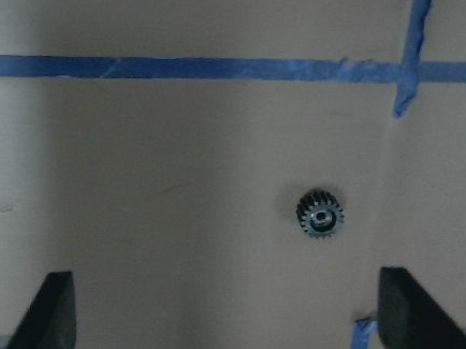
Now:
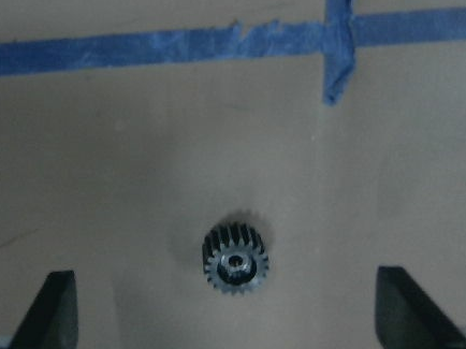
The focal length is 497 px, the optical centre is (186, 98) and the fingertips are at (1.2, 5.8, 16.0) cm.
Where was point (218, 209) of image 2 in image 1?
[312, 180]
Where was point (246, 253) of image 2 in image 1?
[330, 211]
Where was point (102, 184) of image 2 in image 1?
[238, 155]
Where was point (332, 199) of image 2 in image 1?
[388, 181]
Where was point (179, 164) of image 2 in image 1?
[291, 147]
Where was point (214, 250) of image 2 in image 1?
[310, 206]
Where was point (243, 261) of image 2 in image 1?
[325, 216]
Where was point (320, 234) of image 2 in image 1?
[378, 204]
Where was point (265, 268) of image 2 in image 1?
[341, 223]
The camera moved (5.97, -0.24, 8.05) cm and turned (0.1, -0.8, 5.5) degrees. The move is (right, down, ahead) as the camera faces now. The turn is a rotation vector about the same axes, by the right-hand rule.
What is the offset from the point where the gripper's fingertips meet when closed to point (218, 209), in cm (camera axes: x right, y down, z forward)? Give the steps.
Match in image 1: (312, 180)
Lens distortion: small
Without the rotation = (312, 180) rotated by (-0.1, 0.8, -5.5) degrees = (327, 168)
Disparity in x = 327 - 218 = 109 px
Pixels from centre = 327 - 186 = 141 px
Depth = (focal length × move right - pixels from centre × move ahead) / disparity = (497 × 5.97 - 141 × 8.05) / 109 = (2967.09 - 1135.05) / 109 = 1832.04 / 109 = 16.8 cm
Right of the camera = (x - centre x) × depth / focal length = (218 - 186) × 16.8 / 497 = 1.1 cm
Down from the camera = (y - centre y) × depth / focal length = (209 - 98) × 16.8 / 497 = 3.8 cm
Offset = (right, down, depth) - fingertips = (1.1, 3.8, 16.8) - (1.2, 5.8, 16.0) = (-0.1, -2.0, 0.8) cm
Would closing now pinch that exact spot? no
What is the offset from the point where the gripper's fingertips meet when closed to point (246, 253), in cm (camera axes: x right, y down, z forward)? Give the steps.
Match in image 1: (330, 211)
Lens distortion: small
Without the rotation = (330, 211) rotated by (-0.1, 0.8, -5.5) degrees = (348, 198)
Disparity in x = 348 - 246 = 102 px
Pixels from centre = 348 - 186 = 162 px
Depth = (focal length × move right - pixels from centre × move ahead) / disparity = (497 × 5.97 - 162 × 8.05) / 102 = (2967.09 - 1304.1) / 102 = 1662.99 / 102 = 16.3 cm
Right of the camera = (x - centre x) × depth / focal length = (246 - 186) × 16.3 / 497 = 2.0 cm
Down from the camera = (y - centre y) × depth / focal length = (253 - 98) × 16.3 / 497 = 5.1 cm
Offset = (right, down, depth) - fingertips = (2.0, 5.1, 16.3) - (1.2, 5.8, 16.0) = (0.8, -0.7, 0.3) cm
Would closing now pinch that exact spot? yes
